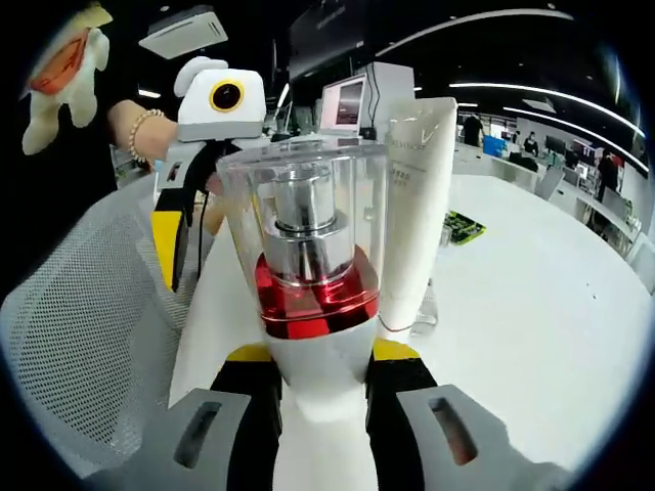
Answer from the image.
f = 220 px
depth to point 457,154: 227.7 centimeters
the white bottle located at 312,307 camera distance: 6.2 centimeters
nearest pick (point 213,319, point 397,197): point 397,197
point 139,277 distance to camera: 20.9 centimeters
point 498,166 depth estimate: 179.1 centimeters
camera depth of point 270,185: 5.2 centimeters
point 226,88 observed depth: 12.2 centimeters
